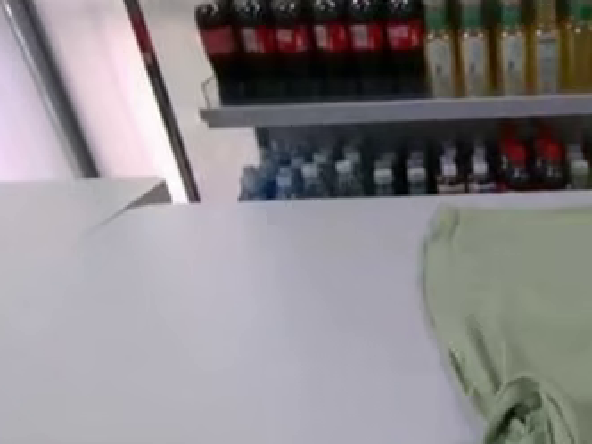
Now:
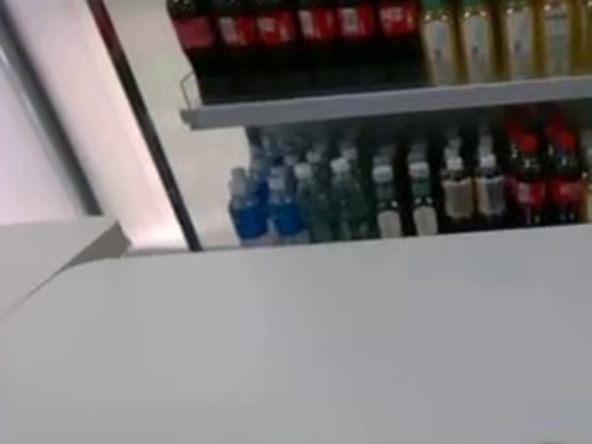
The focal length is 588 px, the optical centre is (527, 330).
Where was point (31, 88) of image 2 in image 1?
[53, 87]
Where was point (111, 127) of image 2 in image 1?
[125, 127]
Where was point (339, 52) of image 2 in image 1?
[349, 64]
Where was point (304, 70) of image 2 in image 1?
[316, 78]
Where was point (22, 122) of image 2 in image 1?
[41, 118]
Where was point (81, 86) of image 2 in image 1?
[100, 88]
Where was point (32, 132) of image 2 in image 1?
[50, 129]
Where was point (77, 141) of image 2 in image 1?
[92, 139]
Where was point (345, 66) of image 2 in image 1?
[353, 77]
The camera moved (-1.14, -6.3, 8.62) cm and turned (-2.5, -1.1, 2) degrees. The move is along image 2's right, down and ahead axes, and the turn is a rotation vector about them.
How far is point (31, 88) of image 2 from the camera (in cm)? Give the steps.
In image 1: (53, 87)
Lens distortion: too large to triangulate
Depth ≈ 147.1 cm
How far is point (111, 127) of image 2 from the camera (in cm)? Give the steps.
In image 1: (125, 127)
Lens distortion: too large to triangulate
Depth ≈ 160.1 cm
